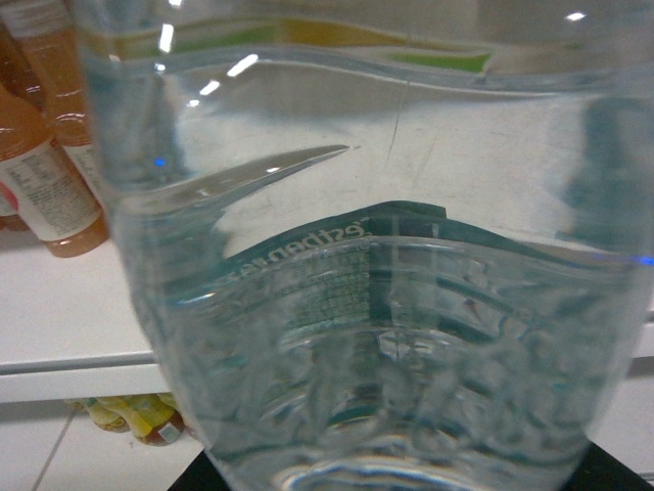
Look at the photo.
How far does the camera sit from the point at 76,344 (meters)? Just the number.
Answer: 0.314
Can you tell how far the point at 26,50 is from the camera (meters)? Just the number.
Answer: 0.291
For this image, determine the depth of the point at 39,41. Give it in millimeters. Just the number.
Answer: 289
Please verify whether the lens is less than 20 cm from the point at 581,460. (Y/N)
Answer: Y.
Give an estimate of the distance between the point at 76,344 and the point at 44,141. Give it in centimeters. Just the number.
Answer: 17.3
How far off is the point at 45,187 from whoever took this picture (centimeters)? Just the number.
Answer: 34.9
